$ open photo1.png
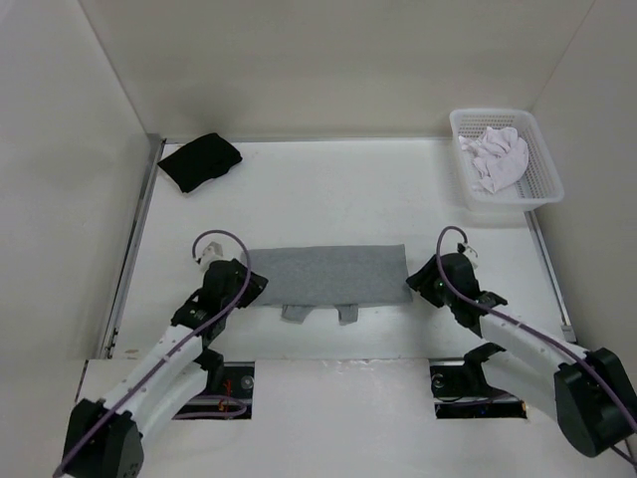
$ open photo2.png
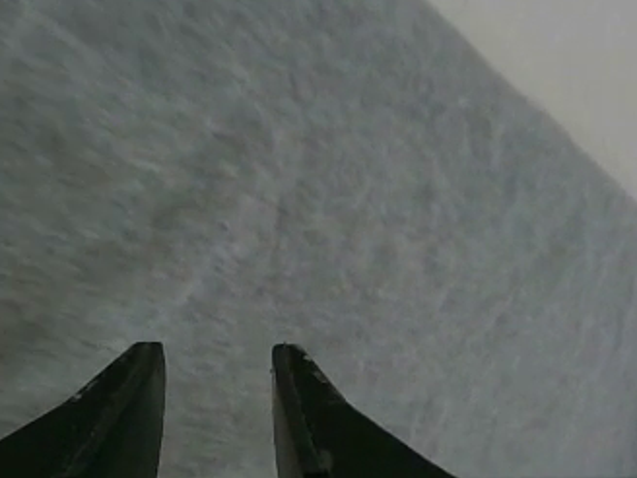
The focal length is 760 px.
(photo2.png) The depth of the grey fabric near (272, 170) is 21.6 centimetres.
